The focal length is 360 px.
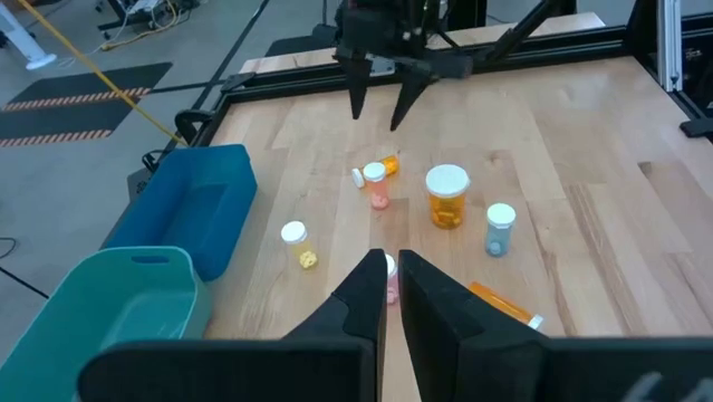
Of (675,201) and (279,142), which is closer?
(675,201)

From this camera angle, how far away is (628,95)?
1.712 ft

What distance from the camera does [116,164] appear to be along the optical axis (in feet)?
7.169

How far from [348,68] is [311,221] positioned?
0.194 meters

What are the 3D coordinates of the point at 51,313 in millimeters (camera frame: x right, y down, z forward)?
(-303, 112, 357)

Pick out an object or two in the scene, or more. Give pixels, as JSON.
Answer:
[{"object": "white-capped bottle", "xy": [392, 268]}]

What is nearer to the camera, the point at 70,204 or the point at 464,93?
the point at 464,93

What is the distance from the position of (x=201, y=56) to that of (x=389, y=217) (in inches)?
123.91

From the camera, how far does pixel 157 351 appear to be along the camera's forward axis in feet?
0.116

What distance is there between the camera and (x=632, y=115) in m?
0.494

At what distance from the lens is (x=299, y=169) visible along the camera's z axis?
1.802 ft

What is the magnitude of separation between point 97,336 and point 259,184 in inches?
10.52

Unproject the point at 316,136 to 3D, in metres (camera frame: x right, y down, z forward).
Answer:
(-0.066, -0.105, 0.594)

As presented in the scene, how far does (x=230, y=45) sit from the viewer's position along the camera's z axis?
10.074 ft

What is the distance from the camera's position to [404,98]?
0.403 meters

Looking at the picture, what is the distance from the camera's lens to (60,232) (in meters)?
1.862

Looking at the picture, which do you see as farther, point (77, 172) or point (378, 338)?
point (77, 172)

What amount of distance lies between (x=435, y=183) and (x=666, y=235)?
244 mm
